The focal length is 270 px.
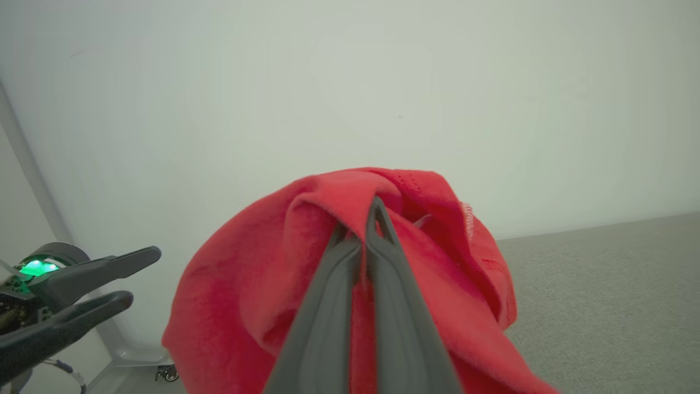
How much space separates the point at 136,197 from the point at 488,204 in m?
0.779

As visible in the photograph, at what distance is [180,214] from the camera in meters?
0.618

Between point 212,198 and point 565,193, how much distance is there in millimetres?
750

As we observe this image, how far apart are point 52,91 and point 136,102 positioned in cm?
19.8

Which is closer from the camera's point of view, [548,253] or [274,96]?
[548,253]

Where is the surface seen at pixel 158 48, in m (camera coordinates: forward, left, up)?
(0.503, 0.366, 0.276)

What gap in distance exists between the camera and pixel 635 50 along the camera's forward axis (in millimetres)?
451

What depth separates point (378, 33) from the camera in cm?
47.5

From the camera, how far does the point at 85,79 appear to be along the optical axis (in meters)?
0.529

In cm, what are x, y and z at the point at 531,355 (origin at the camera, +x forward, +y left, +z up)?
(28.1, -19.3, -17.3)

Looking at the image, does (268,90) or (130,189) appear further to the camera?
(130,189)

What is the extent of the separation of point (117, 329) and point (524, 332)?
3.254 feet

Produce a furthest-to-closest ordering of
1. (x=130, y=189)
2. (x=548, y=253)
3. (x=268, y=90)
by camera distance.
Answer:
(x=130, y=189), (x=268, y=90), (x=548, y=253)

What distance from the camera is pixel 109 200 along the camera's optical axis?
614mm

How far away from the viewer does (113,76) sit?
525 mm

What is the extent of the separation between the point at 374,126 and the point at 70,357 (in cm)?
92.9

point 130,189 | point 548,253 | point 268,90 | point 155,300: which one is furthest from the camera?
point 155,300

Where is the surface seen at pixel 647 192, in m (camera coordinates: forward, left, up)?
(0.534, -0.612, 0.002)

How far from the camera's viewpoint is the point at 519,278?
396 millimetres

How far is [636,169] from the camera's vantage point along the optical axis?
521 mm

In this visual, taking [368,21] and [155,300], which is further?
[155,300]

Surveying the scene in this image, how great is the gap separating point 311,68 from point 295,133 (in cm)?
12.4

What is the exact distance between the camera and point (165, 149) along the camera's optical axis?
56.8 centimetres
